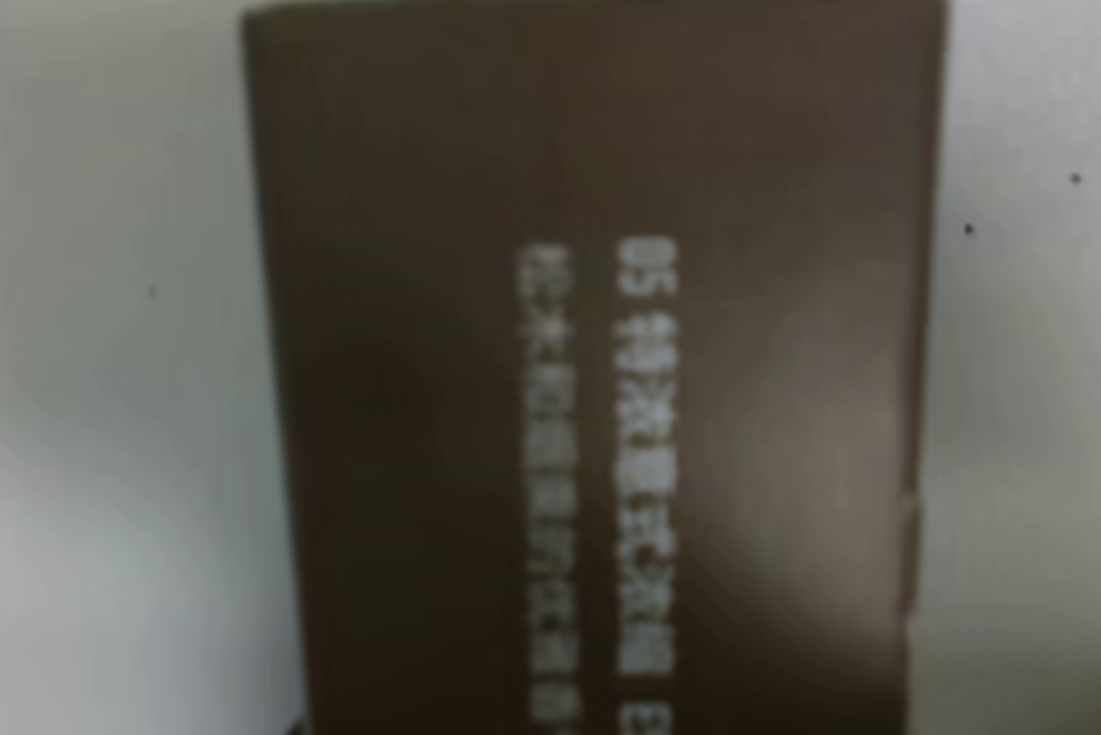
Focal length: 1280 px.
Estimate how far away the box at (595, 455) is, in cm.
7.5
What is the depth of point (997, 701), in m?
0.148
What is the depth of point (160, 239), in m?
0.153
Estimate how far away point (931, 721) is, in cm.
15.1
